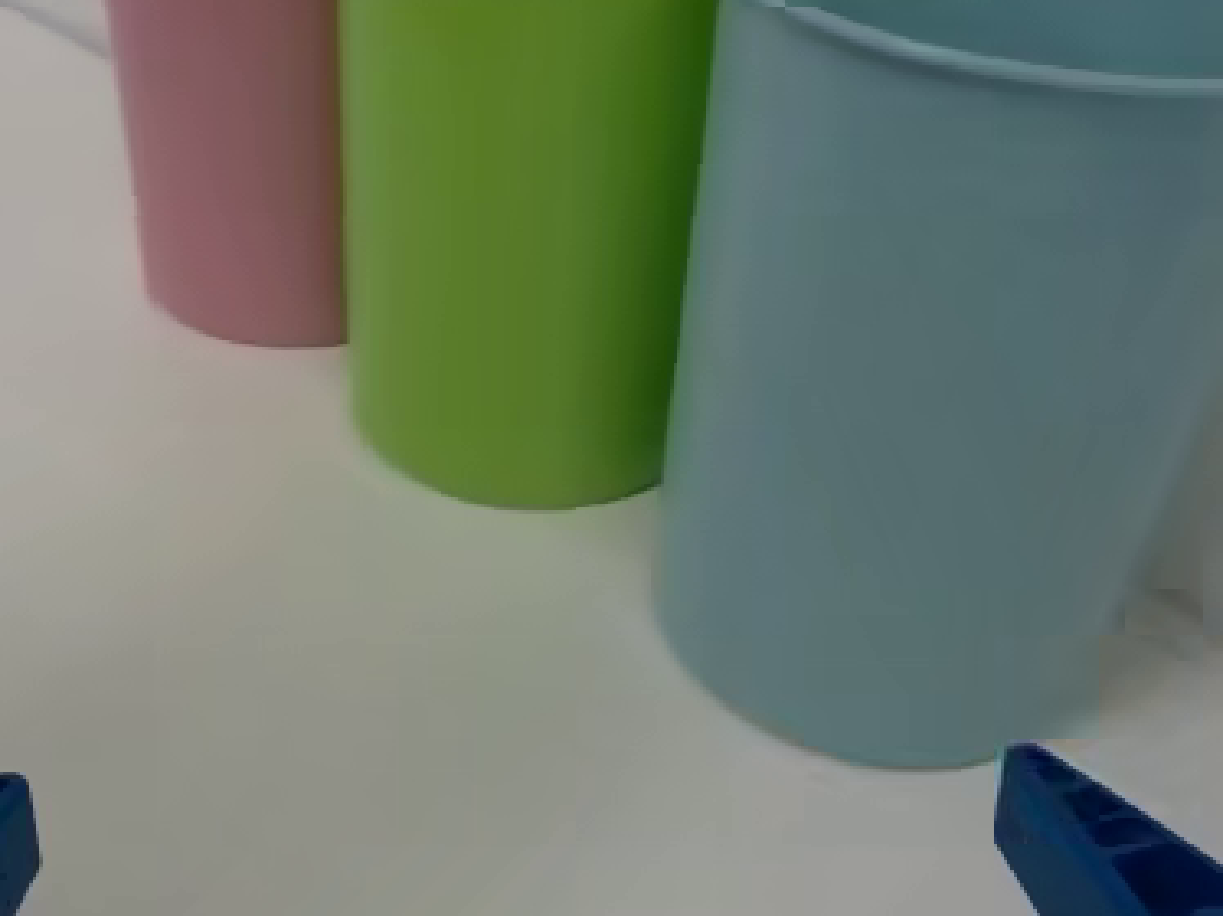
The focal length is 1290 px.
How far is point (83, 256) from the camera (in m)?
0.640
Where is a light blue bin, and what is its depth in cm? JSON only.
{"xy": [963, 276], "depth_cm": 30.4}
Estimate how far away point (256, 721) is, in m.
0.399
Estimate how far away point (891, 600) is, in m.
0.363
